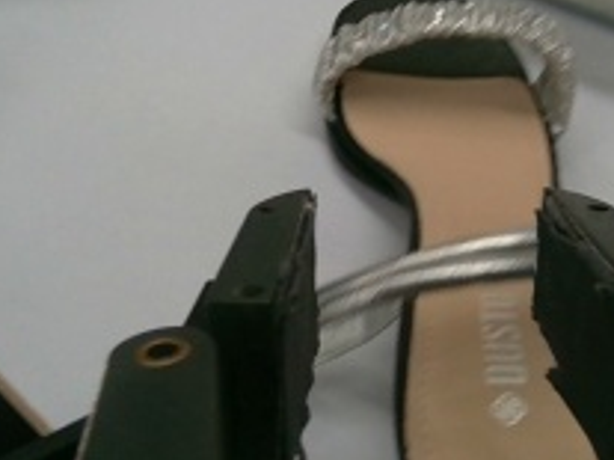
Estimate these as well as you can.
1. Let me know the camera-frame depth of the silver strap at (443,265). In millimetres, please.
179 millimetres
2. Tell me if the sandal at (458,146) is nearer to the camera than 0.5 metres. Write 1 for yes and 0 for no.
1
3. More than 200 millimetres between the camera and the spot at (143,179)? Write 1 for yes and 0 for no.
1
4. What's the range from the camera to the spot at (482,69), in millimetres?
259 millimetres
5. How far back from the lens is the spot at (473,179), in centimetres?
21.6 centimetres
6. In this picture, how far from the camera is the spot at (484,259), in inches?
6.9 inches
